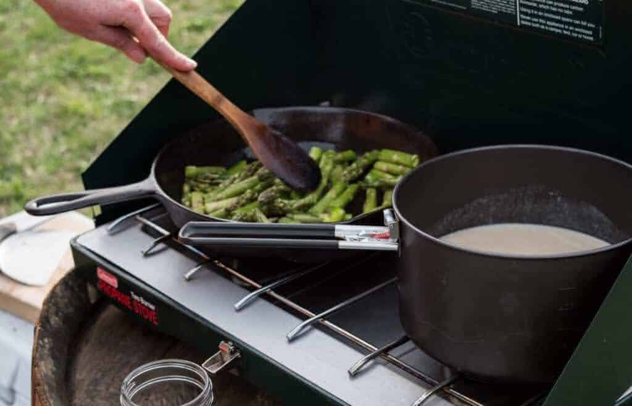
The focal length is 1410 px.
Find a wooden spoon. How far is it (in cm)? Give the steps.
Location: (258, 135)
Opposite edges: (154, 59), (317, 185)
Apparent span = sqrt((317 - 154)^2 + (185 - 59)^2) = 206 px
Actual span ≈ 18.1 cm
Distance = focal length * actual span / apparent span = 1410 * 18.1 / 206 = 123.9 cm
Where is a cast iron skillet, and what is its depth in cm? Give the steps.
Location: (233, 151)
Opposite edges: (24, 208), (419, 132)
Apparent span = sqrt((419 - 24)^2 + (208 - 132)^2) = 402 px
Actual span ≈ 36.9 cm
Distance = focal length * actual span / apparent span = 1410 * 36.9 / 402 = 129.4 cm
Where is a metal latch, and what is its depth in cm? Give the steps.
Location: (221, 358)
Opposite edges: (207, 371), (235, 346)
Apparent span = sqrt((235 - 207)^2 + (371 - 346)^2) = 38 px
Actual span ≈ 2.8 cm
Distance = focal length * actual span / apparent span = 1410 * 2.8 / 38 = 103.9 cm
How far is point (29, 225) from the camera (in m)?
1.419
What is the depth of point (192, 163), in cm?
129.4
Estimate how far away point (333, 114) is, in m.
1.310
